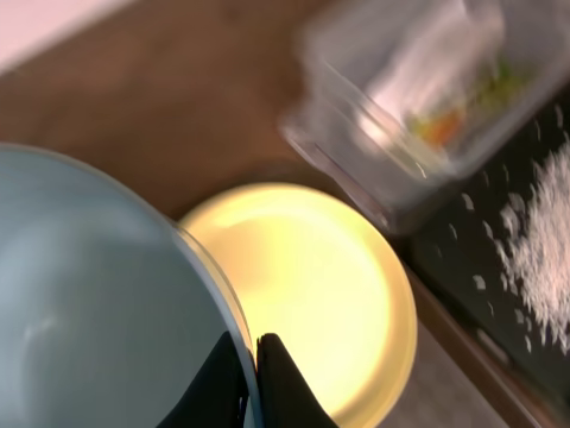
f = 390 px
Range to the spot at pixel 567,386? Tell me briefly.
Answer:
The camera is separated from the spot at pixel 567,386 by 284 mm.
Answer this for the image: the spot at pixel 65,19 closer to the camera than the spot at pixel 394,281? Yes or no?
Answer:
no
I'd like the distance from the camera to the spot at pixel 564,244. Tell me briefly.
Answer:
The spot at pixel 564,244 has a depth from the camera of 322 mm.
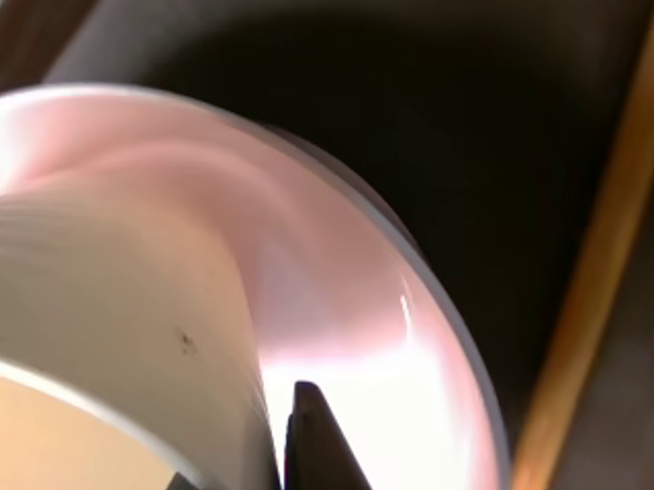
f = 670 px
Range to the spot at pixel 272,60? Tell me briefly.
Answer:
The camera is separated from the spot at pixel 272,60 by 129 mm.
Answer this for the image: the spot at pixel 311,378 closer to the camera than the spot at pixel 577,41? Yes or no?
Answer:
no
I'd like the distance from the camera to the spot at pixel 1,66. Tell me briefly.
Answer:
The spot at pixel 1,66 has a depth from the camera of 137 mm.
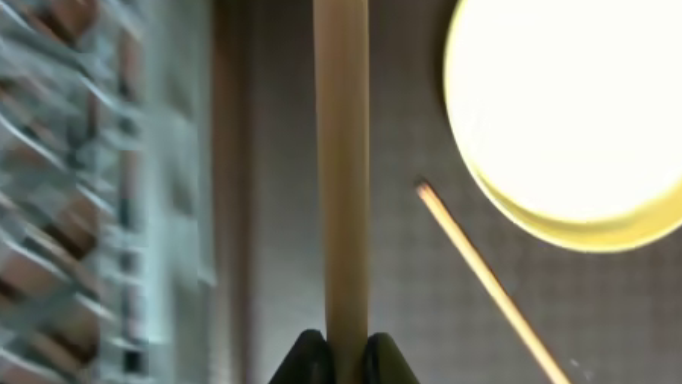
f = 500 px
Range to the spot at pixel 280,314? Tell me briefly.
Answer:
The camera is separated from the spot at pixel 280,314 by 265 mm.
Answer this for the image: the spot at pixel 600,25 closer to the camera than the spot at pixel 333,216? Yes or no?
Answer:
no
I'd like the distance from the camera to the spot at pixel 40,257. Tell me briefly.
Answer:
The spot at pixel 40,257 has a depth from the camera of 242 mm.
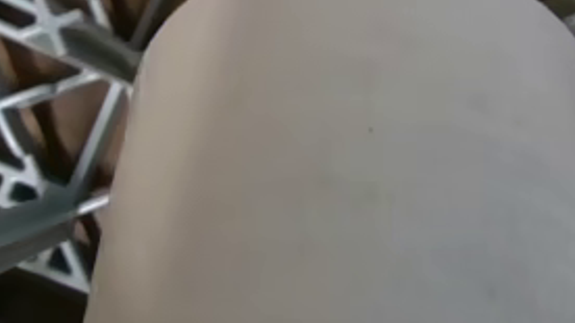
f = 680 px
Range to the spot at pixel 355,96? Tell me briefly.
Answer:
The camera is separated from the spot at pixel 355,96 by 75 mm.
Answer this for the image: the spot at pixel 565,42 closer to the camera than the spot at pixel 11,28? Yes or no?
Answer:
yes
I'd like the distance from the camera to the spot at pixel 342,201. Tell me briefly.
Answer:
The spot at pixel 342,201 has a depth from the camera of 70 mm.
